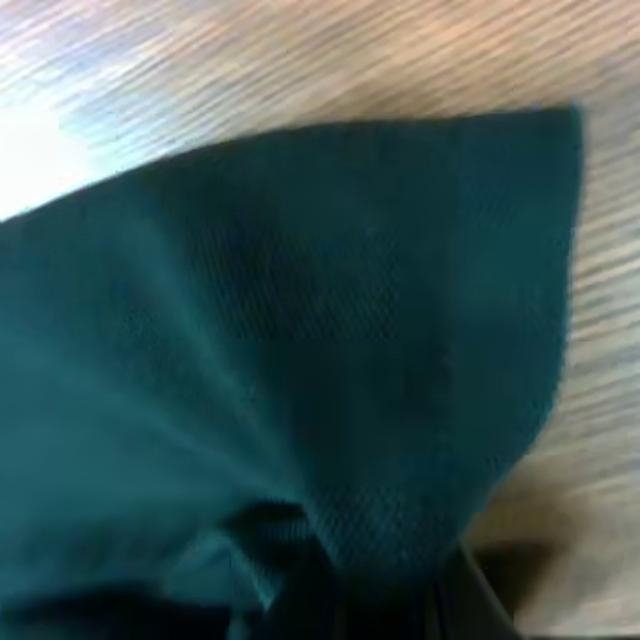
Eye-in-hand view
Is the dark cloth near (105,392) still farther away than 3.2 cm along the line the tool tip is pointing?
Yes.
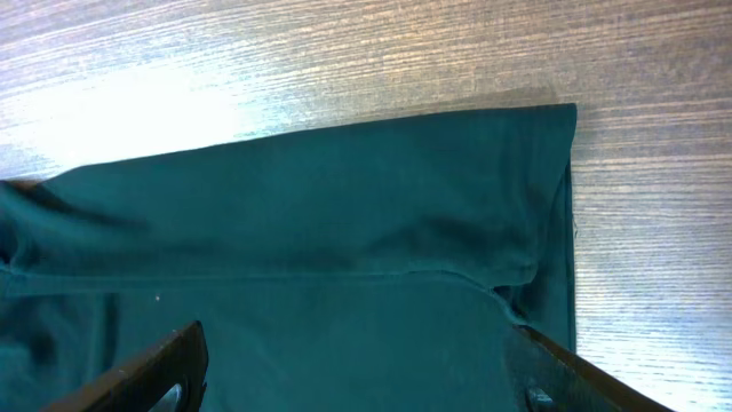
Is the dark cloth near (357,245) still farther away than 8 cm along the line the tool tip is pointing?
Yes.
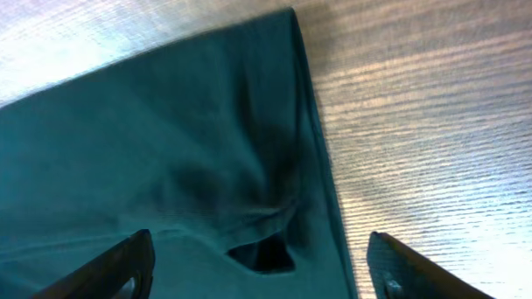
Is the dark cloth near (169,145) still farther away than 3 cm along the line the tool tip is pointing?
Yes.
